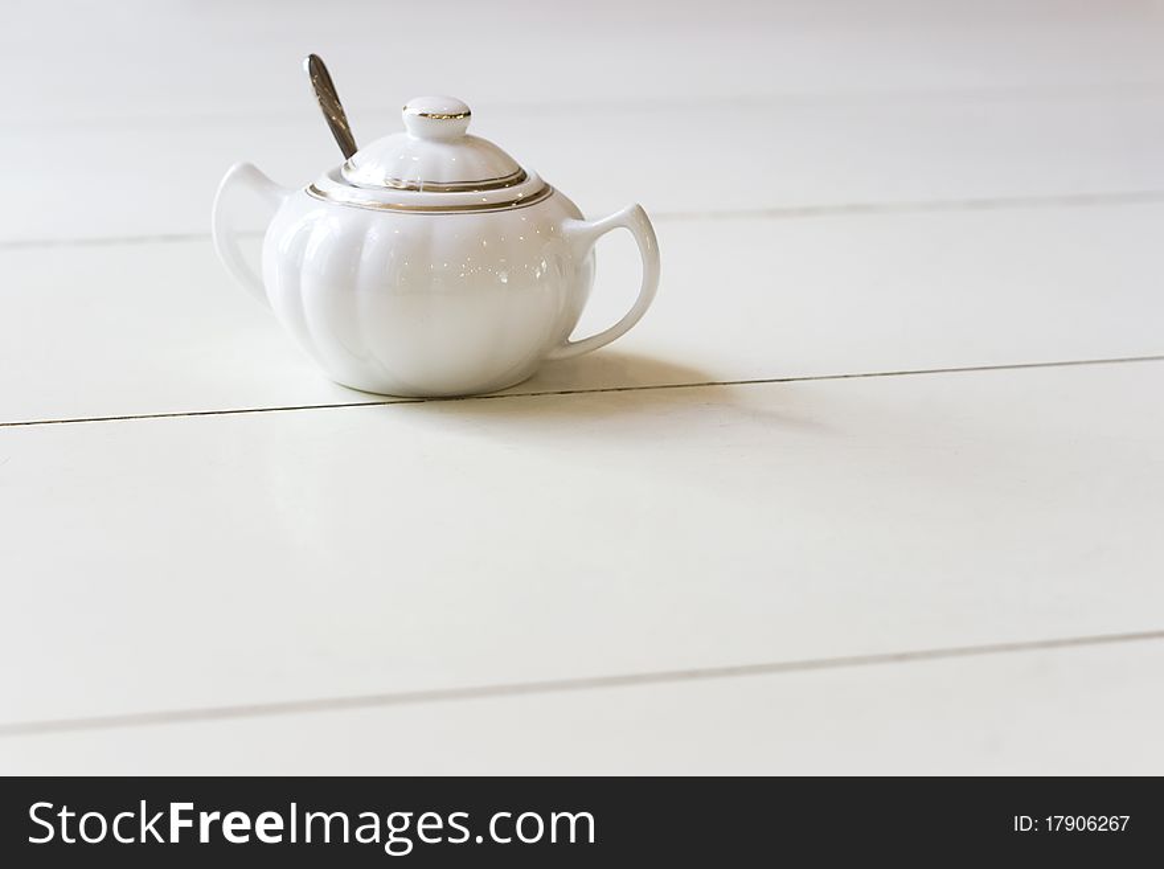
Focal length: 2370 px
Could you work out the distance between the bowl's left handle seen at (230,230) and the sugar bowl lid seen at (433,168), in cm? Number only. 10.5
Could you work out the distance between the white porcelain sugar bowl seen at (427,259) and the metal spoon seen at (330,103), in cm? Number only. 10.0
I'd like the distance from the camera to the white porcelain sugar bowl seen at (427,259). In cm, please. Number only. 83.9
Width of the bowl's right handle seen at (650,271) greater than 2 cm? yep
